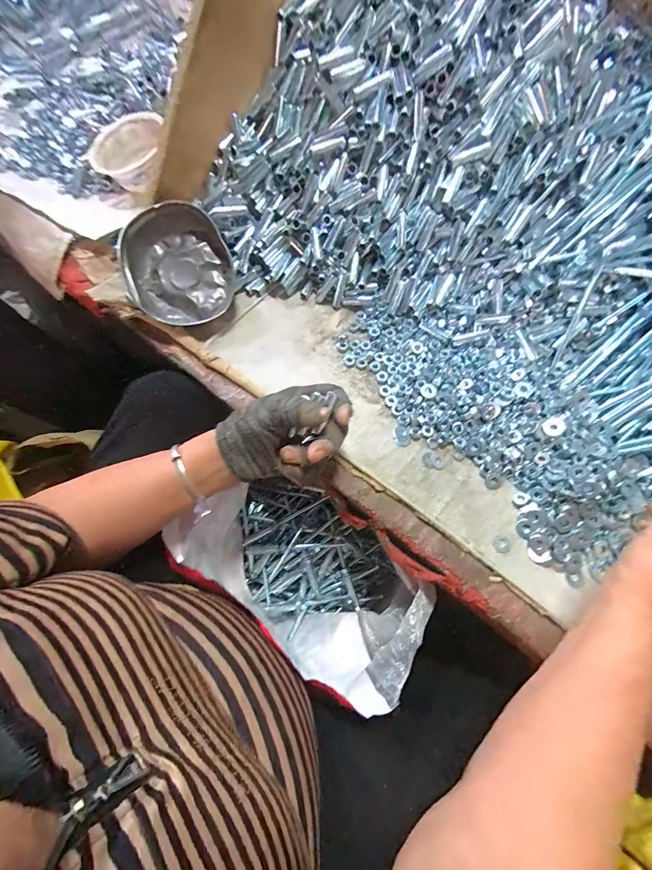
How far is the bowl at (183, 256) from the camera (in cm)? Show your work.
Edge pixels: (176, 201), (176, 326)
True size ≈ 16.0 cm
Apparent size = 326 - 201 = 125 px
Focal length ≈ 350 px
Depth = focal length × true size / apparent size = 350 × 16.0 / 125 = 44.8 cm
